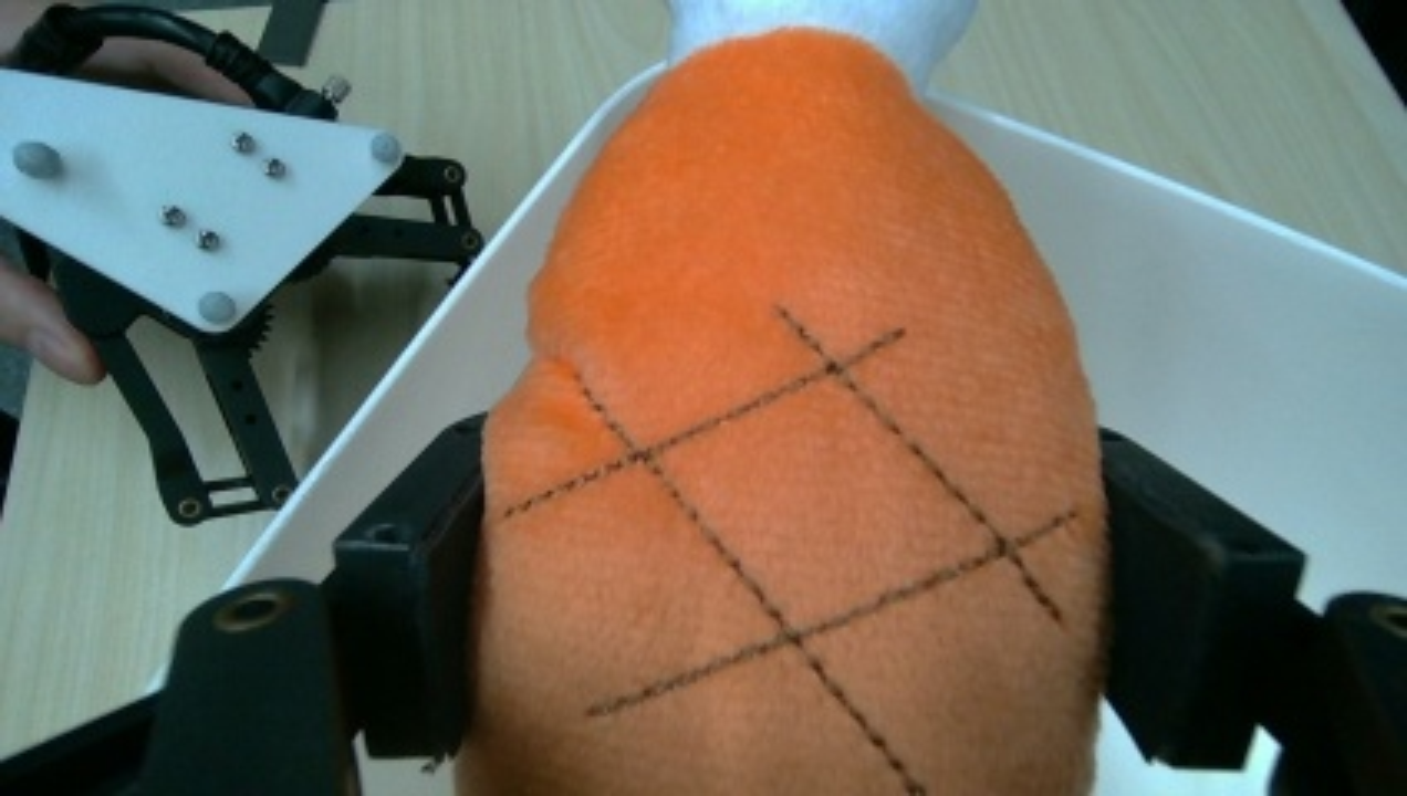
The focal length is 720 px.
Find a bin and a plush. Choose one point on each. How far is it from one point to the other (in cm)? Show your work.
Bin: at (1212, 316), depth ≈ 15.9 cm
Plush: at (781, 333), depth ≈ 6.9 cm
Gap in the image plane ≈ 10.6 cm
Depth gap = 15.9 - 6.9 = 9.0 cm
Distance = √(gap in the image plane² + depth gap²) = √(10.6² + 9.0²) = 13.9 cm
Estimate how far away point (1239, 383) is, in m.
0.170
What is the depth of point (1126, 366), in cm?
18.3
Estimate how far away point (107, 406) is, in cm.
26.4
